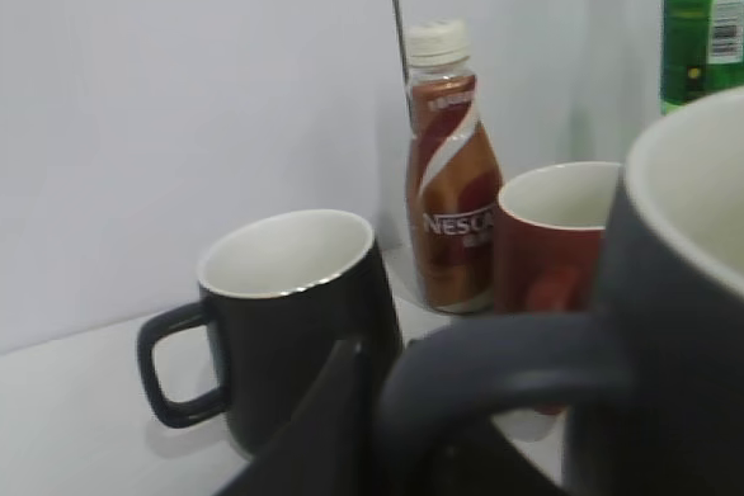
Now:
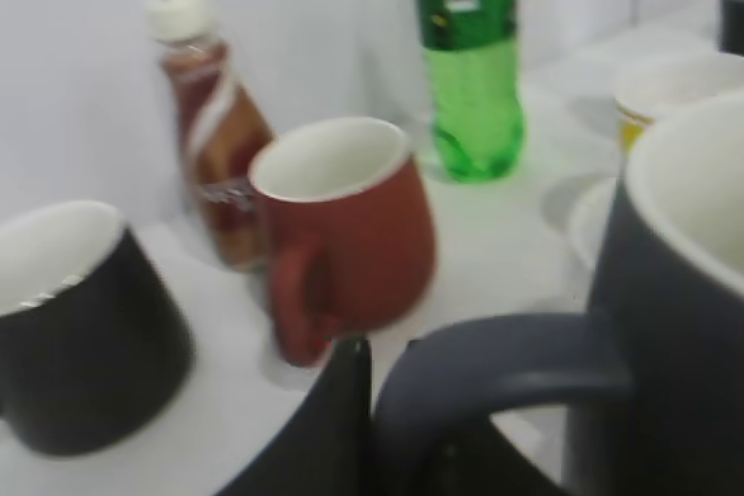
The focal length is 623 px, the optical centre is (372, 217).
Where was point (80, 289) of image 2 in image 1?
[330, 287]
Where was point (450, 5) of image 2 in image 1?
[709, 59]
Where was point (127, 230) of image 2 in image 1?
[376, 242]
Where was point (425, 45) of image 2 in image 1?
[667, 99]
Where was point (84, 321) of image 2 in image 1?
[330, 320]
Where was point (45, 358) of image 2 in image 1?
[287, 352]
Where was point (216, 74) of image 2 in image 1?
[462, 103]
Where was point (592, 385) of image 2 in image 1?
on the gripper
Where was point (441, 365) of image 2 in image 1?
on the gripper
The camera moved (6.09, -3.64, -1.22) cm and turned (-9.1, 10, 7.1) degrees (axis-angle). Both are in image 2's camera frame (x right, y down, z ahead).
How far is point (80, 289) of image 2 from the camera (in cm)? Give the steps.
In image 1: (330, 287)
Lens distortion: small
With the camera's turn undone = (330, 287) rotated by (9.1, -10, -7.1) degrees = (222, 200)
Disparity in x = 222 - 80 = 142 px
Pixels from centre = 222 - 372 = -150 px
Depth = (focal length * move right - pixels from centre * move ahead) / disparity = (623 * 6.09 - (-150) * (-1.22)) / 142 = (3794.07 - 183) / 142 = 3611.07 / 142 = 25.4 cm
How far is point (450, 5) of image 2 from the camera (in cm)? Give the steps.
In image 1: (709, 59)
Lens distortion: small
With the camera's turn undone = (709, 59) rotated by (9.1, -10, -7.1) degrees = (567, -70)
Disparity in x = 567 - 450 = 117 px
Pixels from centre = 567 - 372 = 195 px
Depth = (focal length * move right - pixels from centre * move ahead) / disparity = (623 * 6.09 - 195 * (-1.22)) / 117 = (3794.07 - (-237.9)) / 117 = 4031.97 / 117 = 34.5 cm
